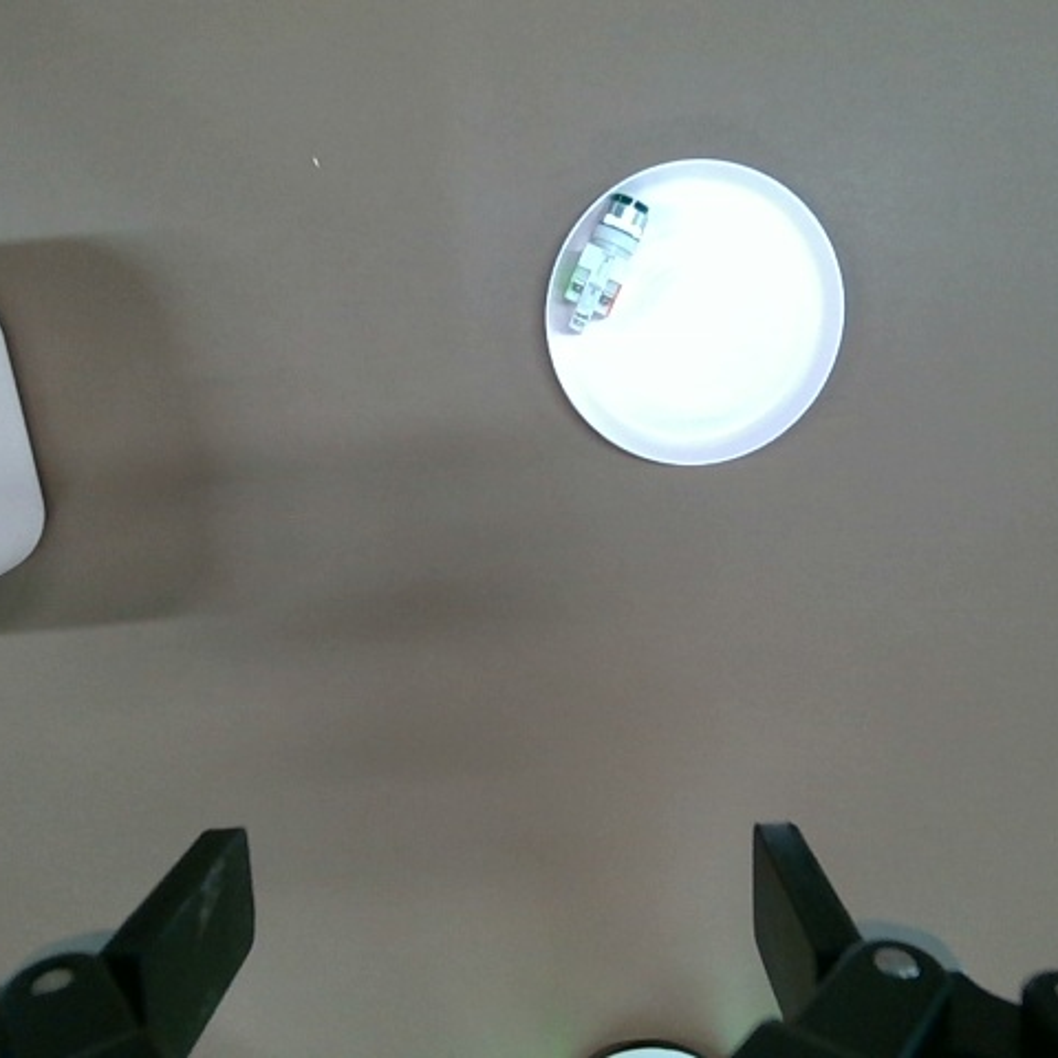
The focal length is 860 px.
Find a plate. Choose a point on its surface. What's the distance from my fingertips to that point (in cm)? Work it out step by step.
Where the fingertips would meet: at (502, 842), depth ~ 16.4 cm
Plate: at (713, 353), depth ~ 54.7 cm
Ahead = object depth - fingertip depth = 54.7 - 16.4 = 38.3 cm
Right of the fingertips ~ 11.0 cm
Down from the fingertips ~ -17.4 cm
Distance = sqrt(ahead**2 + right**2 + down**2) = sqrt(38.3**2 + 11.0**2 + (-17.4)**2) = 43.5 cm
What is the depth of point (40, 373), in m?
0.56
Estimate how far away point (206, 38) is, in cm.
51.1
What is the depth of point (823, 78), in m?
0.51
